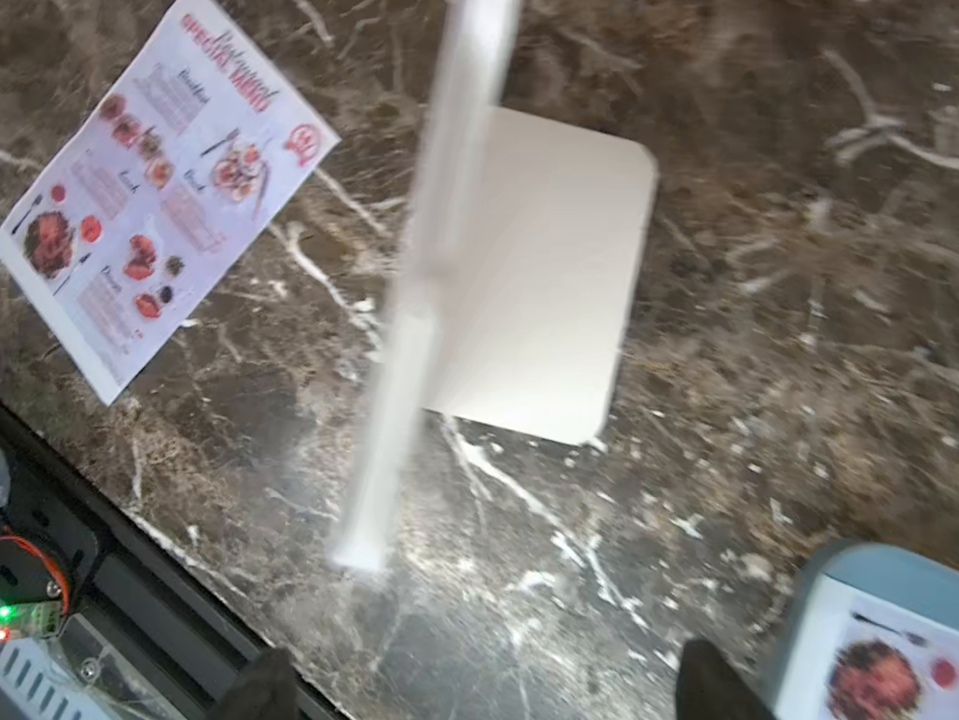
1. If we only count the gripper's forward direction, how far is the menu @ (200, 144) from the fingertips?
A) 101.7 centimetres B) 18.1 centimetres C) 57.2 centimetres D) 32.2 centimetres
D
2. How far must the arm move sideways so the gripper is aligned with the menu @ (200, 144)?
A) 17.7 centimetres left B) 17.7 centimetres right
A
